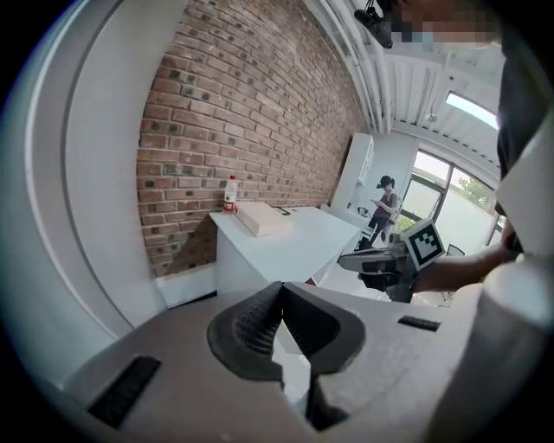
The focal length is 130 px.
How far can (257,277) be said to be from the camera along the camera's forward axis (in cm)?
47.1

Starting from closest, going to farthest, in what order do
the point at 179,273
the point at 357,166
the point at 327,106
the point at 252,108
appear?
the point at 252,108 < the point at 179,273 < the point at 327,106 < the point at 357,166

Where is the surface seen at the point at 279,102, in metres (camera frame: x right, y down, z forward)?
(0.000, -0.771, 0.674)

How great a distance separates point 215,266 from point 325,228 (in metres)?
0.873

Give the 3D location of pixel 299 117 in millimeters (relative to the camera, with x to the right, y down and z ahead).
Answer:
(161, -808, 850)

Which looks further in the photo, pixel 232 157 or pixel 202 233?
pixel 202 233

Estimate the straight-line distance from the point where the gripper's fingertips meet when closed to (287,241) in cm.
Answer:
55.0

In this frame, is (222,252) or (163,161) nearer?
(163,161)

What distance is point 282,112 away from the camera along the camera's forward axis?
0.734m

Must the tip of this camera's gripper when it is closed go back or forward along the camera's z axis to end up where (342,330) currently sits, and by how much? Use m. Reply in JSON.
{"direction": "back", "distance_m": 0.063}

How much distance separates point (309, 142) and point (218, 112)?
2.718 ft

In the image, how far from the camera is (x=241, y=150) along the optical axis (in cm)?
68.3

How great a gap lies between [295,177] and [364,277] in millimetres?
1050

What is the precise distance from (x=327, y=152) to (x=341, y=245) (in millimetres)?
1120

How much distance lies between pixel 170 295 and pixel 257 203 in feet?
2.866

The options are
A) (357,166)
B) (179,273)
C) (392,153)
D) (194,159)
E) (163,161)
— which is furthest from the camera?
(392,153)

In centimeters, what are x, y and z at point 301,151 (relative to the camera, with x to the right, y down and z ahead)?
(19.5, -60.3, 104.8)

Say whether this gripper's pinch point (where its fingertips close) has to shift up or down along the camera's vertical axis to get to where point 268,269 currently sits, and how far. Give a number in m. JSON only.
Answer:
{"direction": "down", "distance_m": 0.121}

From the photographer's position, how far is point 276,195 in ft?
3.529

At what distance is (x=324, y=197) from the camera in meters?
1.824

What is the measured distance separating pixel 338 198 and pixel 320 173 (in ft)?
2.084

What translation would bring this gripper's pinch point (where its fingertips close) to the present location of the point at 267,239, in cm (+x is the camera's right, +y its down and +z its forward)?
(-6.7, 3.5, 51.5)

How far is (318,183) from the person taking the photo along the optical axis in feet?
4.956

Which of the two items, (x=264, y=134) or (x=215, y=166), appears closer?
(x=215, y=166)

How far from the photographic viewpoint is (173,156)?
0.452m

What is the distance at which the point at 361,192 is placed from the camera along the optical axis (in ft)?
8.301

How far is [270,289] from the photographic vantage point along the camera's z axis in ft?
0.316
